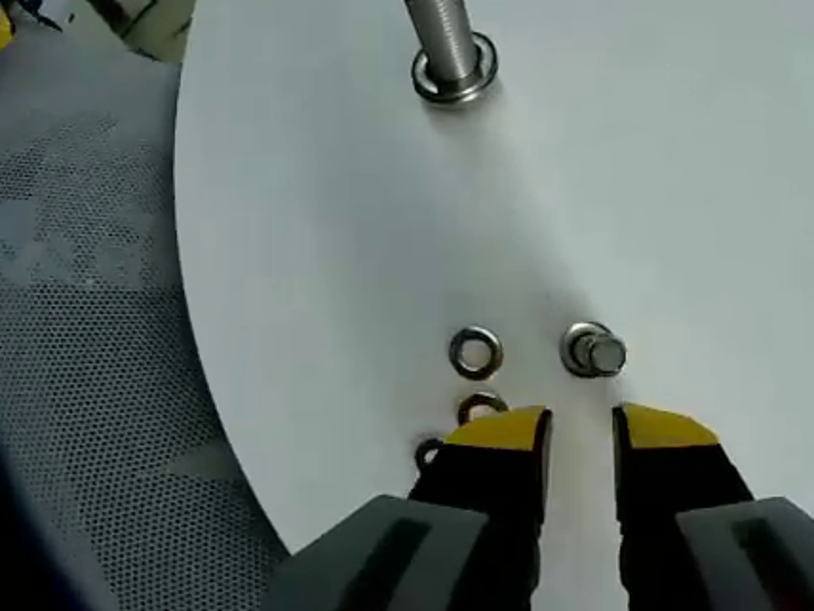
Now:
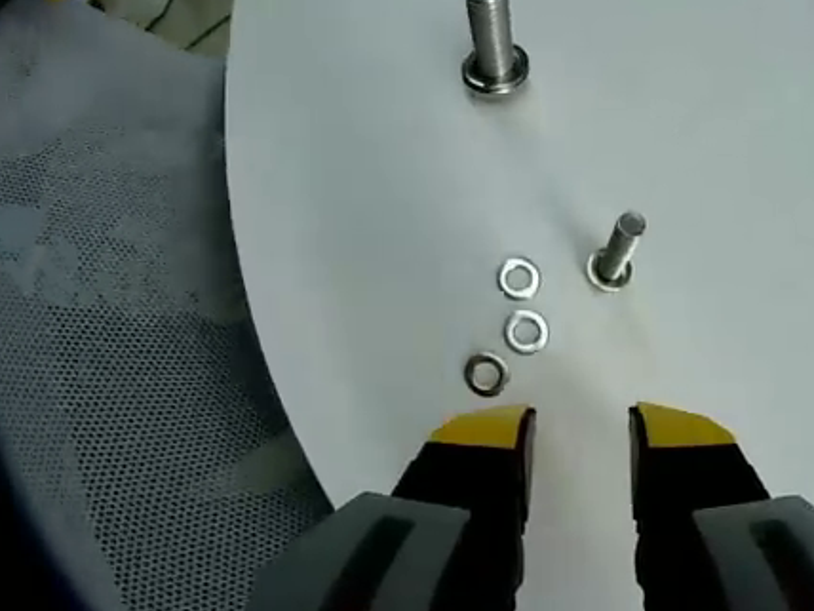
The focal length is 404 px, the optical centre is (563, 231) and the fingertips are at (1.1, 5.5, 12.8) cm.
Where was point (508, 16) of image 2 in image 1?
[462, 4]
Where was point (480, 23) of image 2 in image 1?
[424, 14]
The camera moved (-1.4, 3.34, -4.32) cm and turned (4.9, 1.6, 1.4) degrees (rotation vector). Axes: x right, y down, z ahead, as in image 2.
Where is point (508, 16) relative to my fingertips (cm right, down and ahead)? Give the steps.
Same point in image 1: (462, 4)
Lens distortion: too large to triangulate
Depth ≈ 16.6 cm
Right of the camera ≈ -2.5 cm
Down from the camera ≈ -9.9 cm
Offset = (right, down, depth) - fingertips = (-2.5, -9.9, 16.6) - (1.1, 5.5, 12.8) = (-3.6, -15.4, 3.8) cm
Between the fingers? no
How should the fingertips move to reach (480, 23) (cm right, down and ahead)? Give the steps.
Same point in image 1: (424, 14)
Lens distortion: too large to triangulate
Depth ≈ 16.4 cm
Right of the camera ≈ -3.8 cm
Down from the camera ≈ -9.5 cm
Offset = (right, down, depth) - fingertips = (-3.8, -9.5, 16.4) - (1.1, 5.5, 12.8) = (-4.9, -15.0, 3.6) cm
Between the fingers? no
